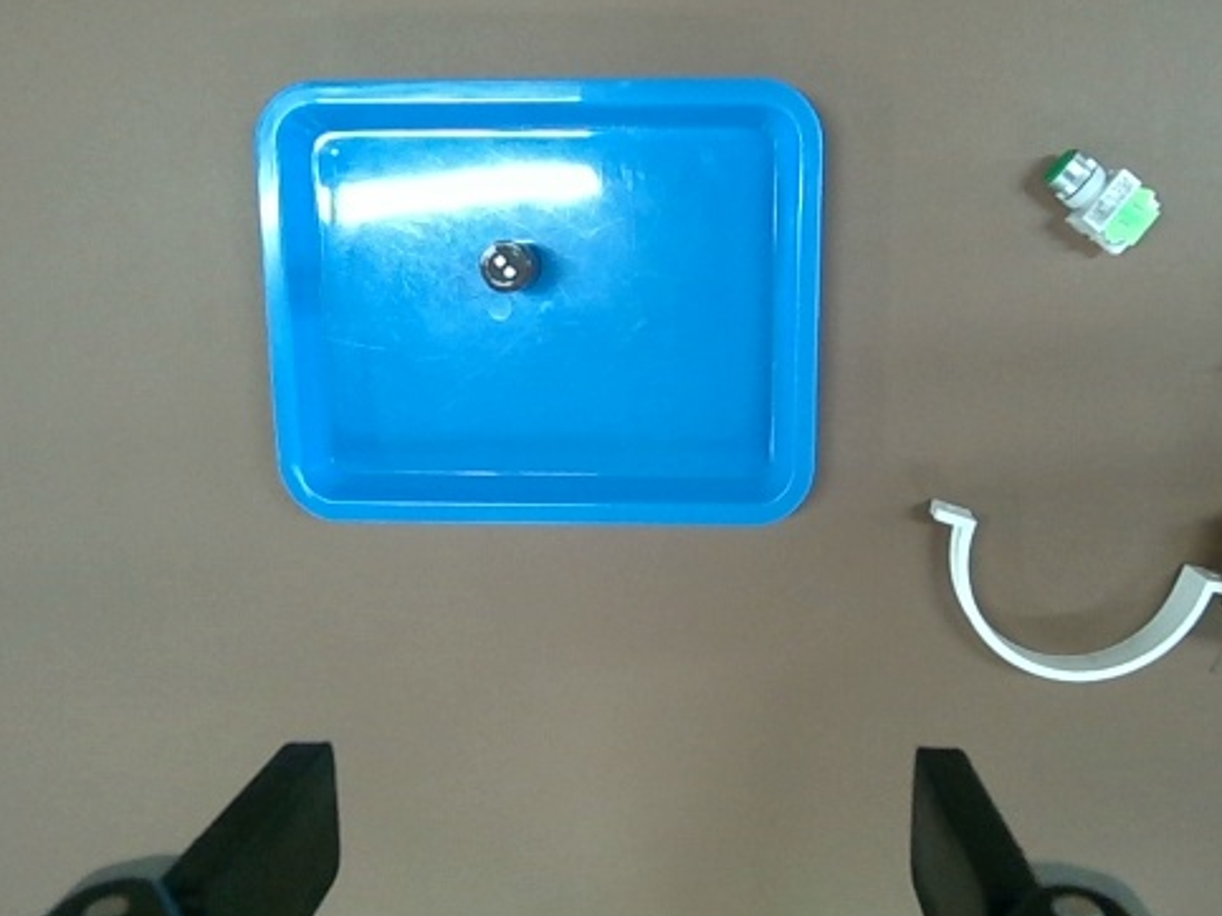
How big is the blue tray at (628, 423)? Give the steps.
Physical span ≈ 33.1 cm
Edge pixels: (266, 302), (818, 302)
Span in the image = 818 - 266 = 552 px
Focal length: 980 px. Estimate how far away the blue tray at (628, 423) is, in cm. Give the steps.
Depth = focal length * physical span / span in the image = 980 * 33.1 / 552 = 58.8 cm
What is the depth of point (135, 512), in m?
0.641
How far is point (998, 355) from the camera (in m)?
0.611
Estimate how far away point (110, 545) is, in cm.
64.5
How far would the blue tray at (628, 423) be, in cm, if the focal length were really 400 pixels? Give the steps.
Depth = focal length * physical span / span in the image = 400 * 33.1 / 552 = 24.0 cm
